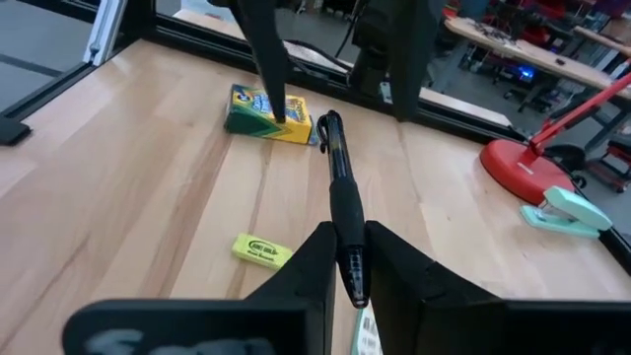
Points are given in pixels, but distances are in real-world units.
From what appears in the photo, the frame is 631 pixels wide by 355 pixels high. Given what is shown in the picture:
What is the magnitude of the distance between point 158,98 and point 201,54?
5.52 inches

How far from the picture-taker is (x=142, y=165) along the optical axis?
0.30 meters

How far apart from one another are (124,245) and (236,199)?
100 millimetres

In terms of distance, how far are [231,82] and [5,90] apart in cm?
24.2

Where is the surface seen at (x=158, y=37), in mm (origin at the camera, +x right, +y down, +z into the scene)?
(-239, -212, 473)

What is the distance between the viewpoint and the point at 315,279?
66mm

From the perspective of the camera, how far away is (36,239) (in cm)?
22.2

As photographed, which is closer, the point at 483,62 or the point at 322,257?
the point at 322,257

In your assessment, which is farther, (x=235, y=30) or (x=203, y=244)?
(x=235, y=30)

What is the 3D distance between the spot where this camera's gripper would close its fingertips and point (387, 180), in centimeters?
30.7

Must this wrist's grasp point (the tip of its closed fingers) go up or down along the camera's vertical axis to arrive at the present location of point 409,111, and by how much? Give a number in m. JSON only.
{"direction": "up", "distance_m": 0.044}

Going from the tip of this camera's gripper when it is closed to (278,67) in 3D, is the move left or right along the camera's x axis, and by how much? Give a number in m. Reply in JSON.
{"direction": "left", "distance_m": 0.025}

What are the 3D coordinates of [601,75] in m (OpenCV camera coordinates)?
(2.232, -0.816, 2.478)

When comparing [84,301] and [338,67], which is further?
[338,67]

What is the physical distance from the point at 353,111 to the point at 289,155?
0.18 metres

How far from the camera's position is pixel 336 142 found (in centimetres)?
13.8

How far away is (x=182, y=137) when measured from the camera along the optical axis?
1.131ft

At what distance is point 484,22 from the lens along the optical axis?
255.7cm

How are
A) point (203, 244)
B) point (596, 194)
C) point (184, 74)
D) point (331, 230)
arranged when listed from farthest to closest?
point (596, 194)
point (184, 74)
point (203, 244)
point (331, 230)

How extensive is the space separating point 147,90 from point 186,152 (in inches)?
4.84

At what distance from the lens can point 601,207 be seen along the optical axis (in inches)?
97.91

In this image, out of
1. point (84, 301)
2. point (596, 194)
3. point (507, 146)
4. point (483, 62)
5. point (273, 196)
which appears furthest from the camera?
point (483, 62)

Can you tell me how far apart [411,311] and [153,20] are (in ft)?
1.78

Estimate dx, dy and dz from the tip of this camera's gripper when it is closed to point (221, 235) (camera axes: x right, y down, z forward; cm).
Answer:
(-9.3, 2.9, 16.2)

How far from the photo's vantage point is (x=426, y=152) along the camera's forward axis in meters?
0.49

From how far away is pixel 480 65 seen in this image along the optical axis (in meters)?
4.14

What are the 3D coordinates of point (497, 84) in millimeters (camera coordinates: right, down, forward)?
(2330, -1231, 4097)
